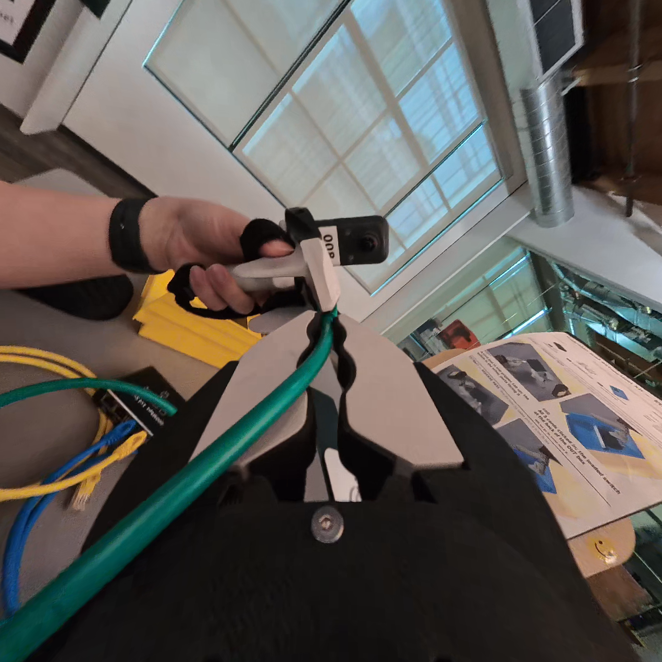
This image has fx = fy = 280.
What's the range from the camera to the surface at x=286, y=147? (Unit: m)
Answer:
2.51 meters
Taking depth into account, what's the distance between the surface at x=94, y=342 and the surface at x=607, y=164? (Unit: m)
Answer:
4.36 meters
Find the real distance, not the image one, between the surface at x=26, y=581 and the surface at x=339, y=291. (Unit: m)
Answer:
0.29 meters
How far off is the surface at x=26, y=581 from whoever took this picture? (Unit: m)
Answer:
0.19 meters
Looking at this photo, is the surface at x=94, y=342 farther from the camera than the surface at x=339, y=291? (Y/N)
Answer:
Y
